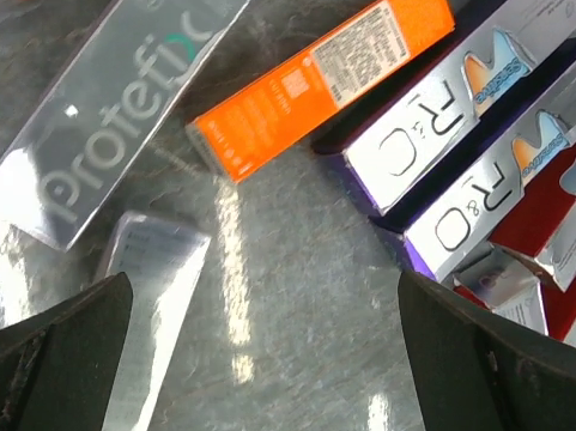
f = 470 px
Not the length, the width: how wide is the box at (292, 98) (cm)?
approx. 3.7 cm

How far does the box at (292, 98) lie from the point of view of this shot (cm)?
approx. 23.9 cm

Longest side of the box at (292, 98) — how long (cm)?
approx. 16.1 cm

